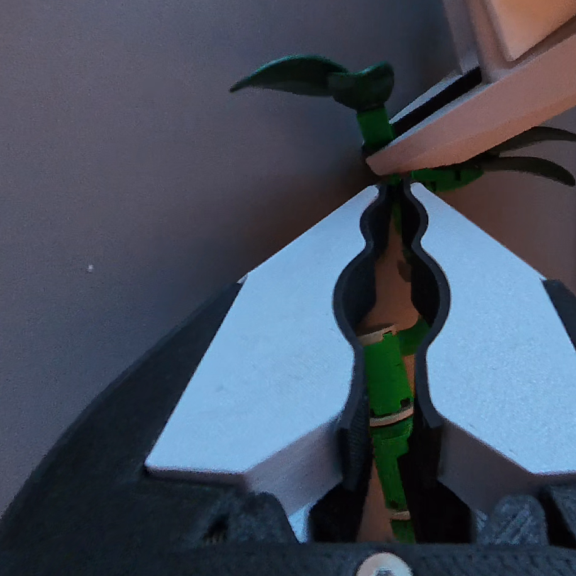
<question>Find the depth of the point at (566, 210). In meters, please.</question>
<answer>approximately 0.202m</answer>
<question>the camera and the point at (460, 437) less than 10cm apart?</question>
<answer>yes</answer>
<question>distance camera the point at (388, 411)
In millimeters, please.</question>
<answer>approximately 141mm</answer>
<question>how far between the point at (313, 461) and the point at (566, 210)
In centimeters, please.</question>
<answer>approximately 18.5cm</answer>
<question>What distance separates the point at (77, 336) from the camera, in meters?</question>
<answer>approximately 0.127m</answer>
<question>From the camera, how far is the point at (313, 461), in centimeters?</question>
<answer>approximately 7.3cm</answer>
